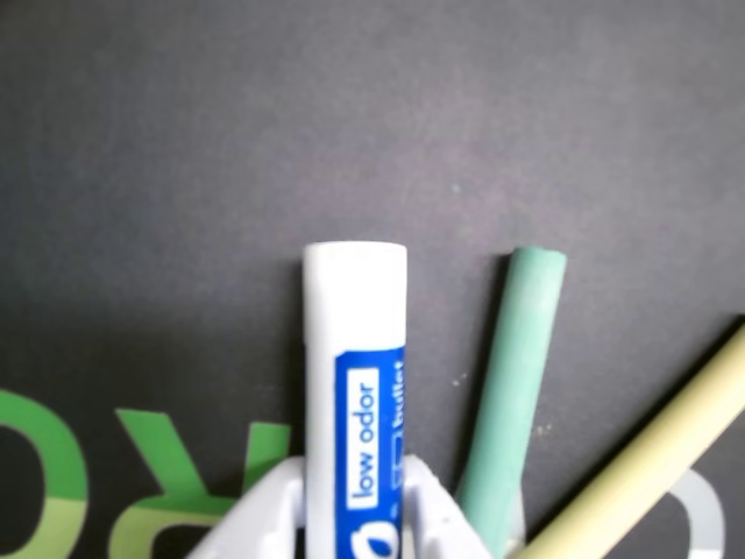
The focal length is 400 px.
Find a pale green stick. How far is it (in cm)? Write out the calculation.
Position in the image: (512, 386)
Endpoints: (481, 394), (535, 406)
Apparent size = sqrt((535 - 481)^2 + (406 - 394)^2) = 55 px
Actual size ≈ 1.0 cm
Distance = focal length * actual size / apparent size = 400 * 1.0 / 55 = 7.3 cm
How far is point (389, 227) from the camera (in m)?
0.08
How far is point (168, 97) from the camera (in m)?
0.08
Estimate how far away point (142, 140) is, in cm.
7.9
